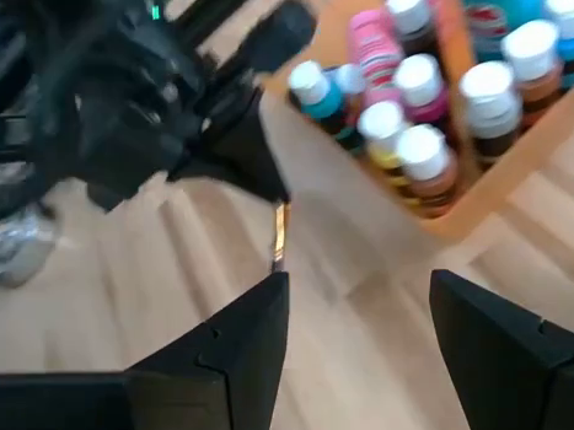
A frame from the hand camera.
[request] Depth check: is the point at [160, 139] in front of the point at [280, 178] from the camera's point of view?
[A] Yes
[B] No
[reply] A
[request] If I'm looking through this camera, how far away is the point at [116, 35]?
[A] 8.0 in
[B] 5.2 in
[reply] A
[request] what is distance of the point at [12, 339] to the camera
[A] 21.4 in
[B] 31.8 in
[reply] A
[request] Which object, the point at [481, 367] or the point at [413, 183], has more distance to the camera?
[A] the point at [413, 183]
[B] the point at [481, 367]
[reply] A
